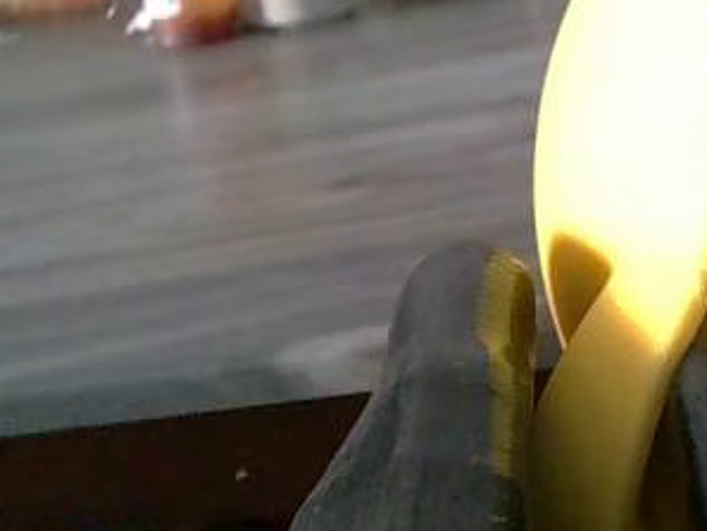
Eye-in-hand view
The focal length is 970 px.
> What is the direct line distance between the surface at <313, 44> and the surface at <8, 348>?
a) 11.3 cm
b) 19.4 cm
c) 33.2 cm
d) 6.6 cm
c
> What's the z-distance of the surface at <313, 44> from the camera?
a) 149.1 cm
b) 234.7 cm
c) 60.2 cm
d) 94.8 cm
c
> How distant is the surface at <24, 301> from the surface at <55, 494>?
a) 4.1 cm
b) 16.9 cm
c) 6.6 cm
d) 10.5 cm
c
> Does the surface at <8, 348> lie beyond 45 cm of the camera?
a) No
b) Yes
a
